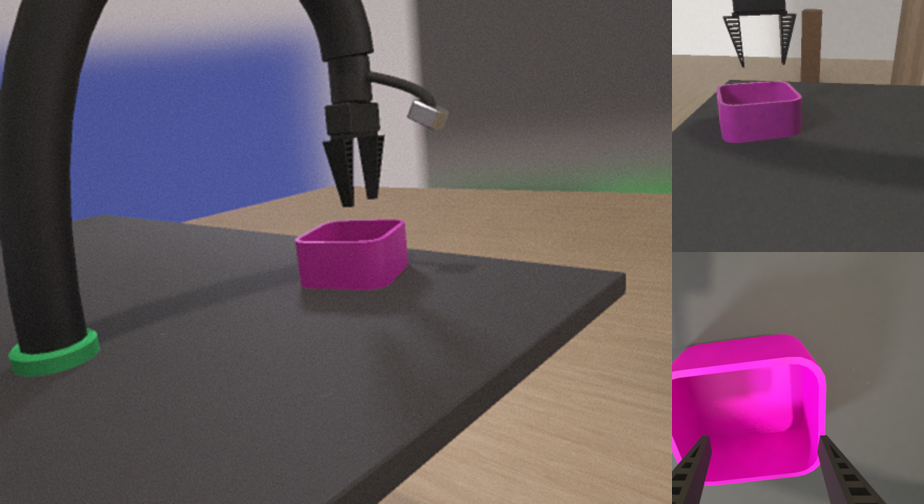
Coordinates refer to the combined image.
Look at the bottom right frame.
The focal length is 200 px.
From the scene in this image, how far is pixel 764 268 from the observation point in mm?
178

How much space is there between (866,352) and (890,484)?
0.797 ft

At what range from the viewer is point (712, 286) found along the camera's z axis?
17.4cm

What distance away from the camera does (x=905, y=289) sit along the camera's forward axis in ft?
0.705

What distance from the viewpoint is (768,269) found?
0.586 ft

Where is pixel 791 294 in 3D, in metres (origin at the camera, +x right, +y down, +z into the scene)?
(-0.007, -0.079, 0.193)

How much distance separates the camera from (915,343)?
24.4cm

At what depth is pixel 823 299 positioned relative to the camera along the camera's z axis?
20.2 centimetres

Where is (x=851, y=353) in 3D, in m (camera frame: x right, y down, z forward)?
(0.056, -0.027, 0.234)

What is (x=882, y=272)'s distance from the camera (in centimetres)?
20.2

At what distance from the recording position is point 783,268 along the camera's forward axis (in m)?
0.181

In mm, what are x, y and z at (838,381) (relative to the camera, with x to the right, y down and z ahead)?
(45, 5, 248)

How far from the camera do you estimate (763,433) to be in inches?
10.16
